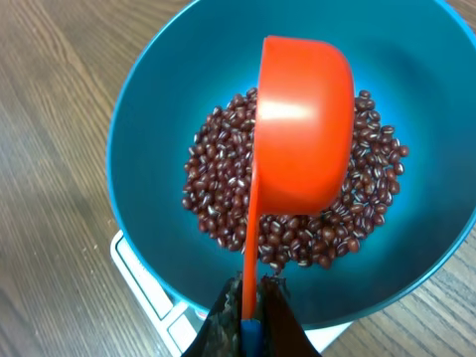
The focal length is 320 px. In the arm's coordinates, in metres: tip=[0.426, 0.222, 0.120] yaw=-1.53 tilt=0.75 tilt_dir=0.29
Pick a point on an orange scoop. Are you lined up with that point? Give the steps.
Orange scoop: pixel (305, 109)
Where the gripper would land if lowered vertically: (292, 287)
Gap right in the image ≈ 0.016 m
Gap up in the image ≈ 0.053 m
Image right, in the arm's axes = (cos(yaw), sin(yaw)) = (cos(-1.53), sin(-1.53)) = (0.041, -0.999)
Image up, in the arm's axes = (-sin(yaw), cos(yaw)) = (0.999, 0.041)
Move = gap right × image right + gap up × image up = 0.016 × (0.041, -0.999) + 0.053 × (0.999, 0.041) = (0.054, -0.014) m
New position = tip + move = (0.426, 0.222) + (0.054, -0.014) = (0.480, 0.208) m
Length of the move = √(0.054² + (-0.014)²) = 0.056 m
Lined up (within 0.02 m)? 0.056 ≥ 0.02, so no
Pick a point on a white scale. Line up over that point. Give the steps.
White scale: pixel (177, 319)
Where the gripper would land if lowered vertically: (292, 287)
Gap right in the image ≈ -0.083 m
Gap up in the image ≈ -0.023 m
Image right, in the arm's axes = (cos(yaw), sin(yaw)) = (cos(-1.53), sin(-1.53)) = (0.041, -0.999)
Image up, in the arm's axes = (-sin(yaw), cos(yaw)) = (0.999, 0.041)
Move = gap right × image right + gap up × image up = -0.083 × (0.041, -0.999) + (-0.023) × (0.999, 0.041) = (-0.026, 0.082) m
New position = tip + move = (0.426, 0.222) + (-0.026, 0.082) = (0.400, 0.304) m
Length of the move = √((-0.026)² + 0.082²) = 0.086 m
Lined up to begin with (within 0.02 m)? 0.086 ≥ 0.02, so no
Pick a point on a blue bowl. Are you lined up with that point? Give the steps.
Blue bowl: pixel (408, 45)
Where the gripper would land if lowered vertically: (292, 287)
Gap right in the image ≈ 0.063 m
Gap up in the image ≈ 0.112 m
Image right, in the arm's axes = (cos(yaw), sin(yaw)) = (cos(-1.53), sin(-1.53)) = (0.041, -0.999)
Image up, in the arm's axes = (-sin(yaw), cos(yaw)) = (0.999, 0.041)
Move = gap right × image right + gap up × image up = 0.063 × (0.041, -0.999) + 0.112 × (0.999, 0.041) = (0.114, -0.058) m
New position = tip + move = (0.426, 0.222) + (0.114, -0.058) = (0.540, 0.164) m
Length of the move = √(0.114² + (-0.058)²) = 0.128 m
Lined up (within 0.02 m)? 0.128 ≥ 0.02, so no
